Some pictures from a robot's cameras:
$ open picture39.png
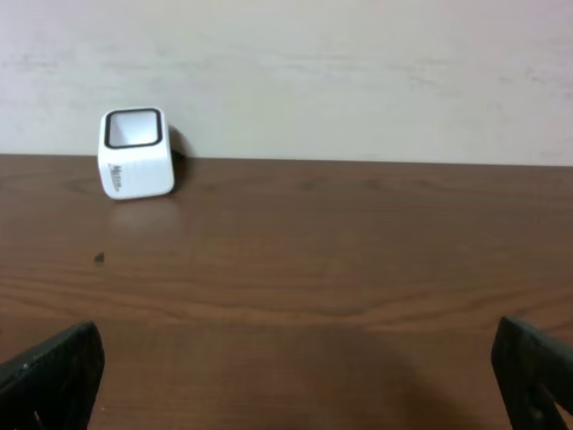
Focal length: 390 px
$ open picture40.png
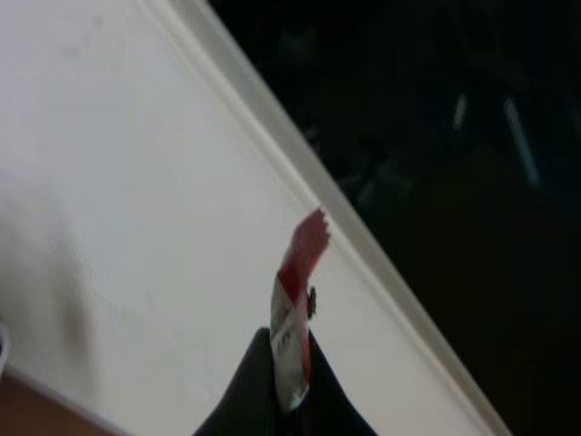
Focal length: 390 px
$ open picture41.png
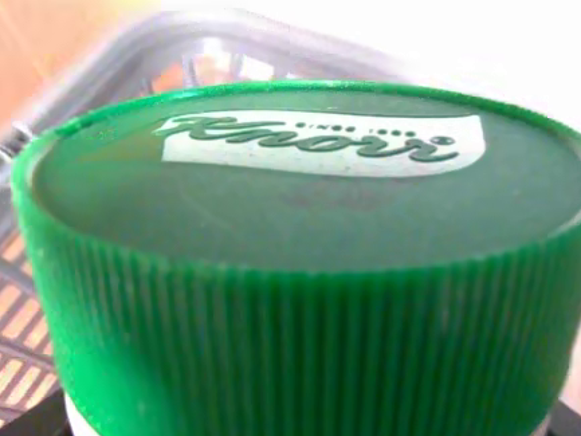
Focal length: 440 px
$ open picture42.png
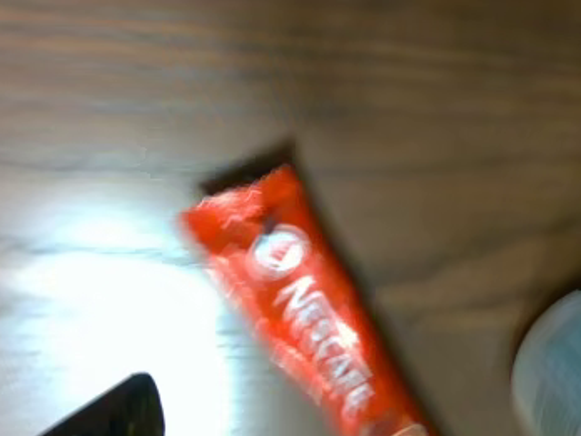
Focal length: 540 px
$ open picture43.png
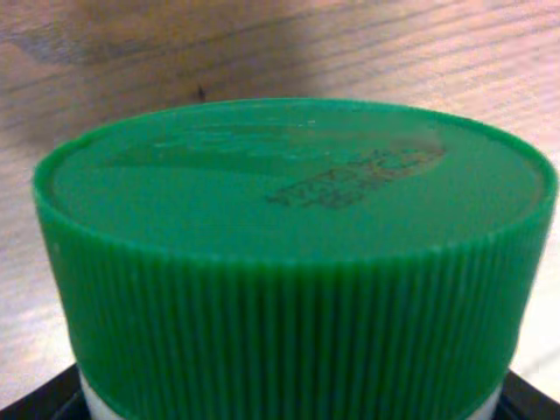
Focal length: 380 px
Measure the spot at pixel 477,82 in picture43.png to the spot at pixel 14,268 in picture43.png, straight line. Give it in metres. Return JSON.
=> {"value_m": 0.187}
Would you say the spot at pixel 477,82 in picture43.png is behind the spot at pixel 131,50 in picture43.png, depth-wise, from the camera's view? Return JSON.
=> {"value": true}
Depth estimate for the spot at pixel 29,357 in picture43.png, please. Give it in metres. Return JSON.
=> {"value_m": 0.149}
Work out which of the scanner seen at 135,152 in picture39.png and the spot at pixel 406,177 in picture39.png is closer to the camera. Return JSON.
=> {"value": "scanner seen at 135,152 in picture39.png"}
